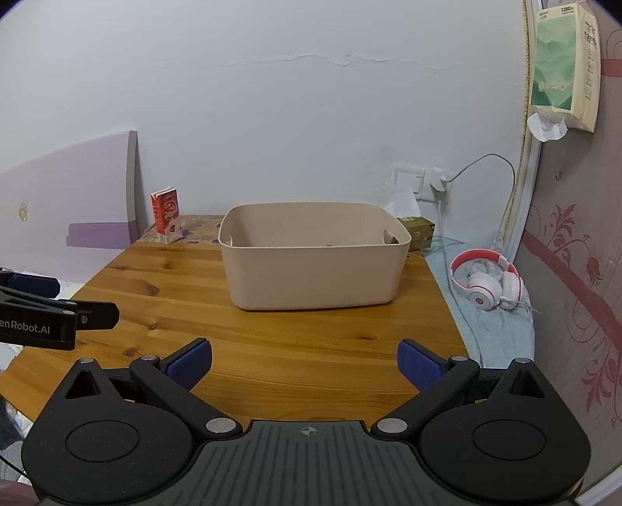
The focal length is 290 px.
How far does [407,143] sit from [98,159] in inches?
37.07

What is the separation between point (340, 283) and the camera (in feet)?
1.38

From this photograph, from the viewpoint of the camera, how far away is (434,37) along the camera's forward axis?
508mm

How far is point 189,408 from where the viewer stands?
0.06m

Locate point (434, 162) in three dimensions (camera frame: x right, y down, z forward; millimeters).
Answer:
(341, -296, 686)

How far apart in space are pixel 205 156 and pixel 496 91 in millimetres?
845

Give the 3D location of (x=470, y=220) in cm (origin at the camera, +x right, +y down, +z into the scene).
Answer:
(47.9, -15.5, 74.8)

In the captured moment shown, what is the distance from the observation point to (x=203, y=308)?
449mm

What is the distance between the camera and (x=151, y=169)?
785mm

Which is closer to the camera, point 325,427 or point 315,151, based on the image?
point 325,427

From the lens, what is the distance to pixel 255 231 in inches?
22.22

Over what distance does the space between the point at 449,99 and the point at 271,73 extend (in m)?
0.47

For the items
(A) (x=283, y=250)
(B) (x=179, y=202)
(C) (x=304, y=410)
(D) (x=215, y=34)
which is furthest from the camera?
(B) (x=179, y=202)

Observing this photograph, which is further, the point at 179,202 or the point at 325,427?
the point at 179,202

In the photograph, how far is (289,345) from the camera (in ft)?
1.27

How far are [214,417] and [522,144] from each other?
932 mm

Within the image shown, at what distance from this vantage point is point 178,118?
69.9 centimetres

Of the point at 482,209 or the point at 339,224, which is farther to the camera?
the point at 482,209

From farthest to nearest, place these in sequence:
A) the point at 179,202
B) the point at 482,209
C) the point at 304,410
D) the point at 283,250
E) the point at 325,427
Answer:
the point at 179,202 → the point at 482,209 → the point at 283,250 → the point at 304,410 → the point at 325,427

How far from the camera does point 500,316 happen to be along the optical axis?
1.793 ft

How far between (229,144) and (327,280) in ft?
1.78

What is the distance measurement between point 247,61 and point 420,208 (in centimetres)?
62.0

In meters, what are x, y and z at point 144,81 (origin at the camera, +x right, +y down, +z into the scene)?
(-0.492, -0.581, 0.638)
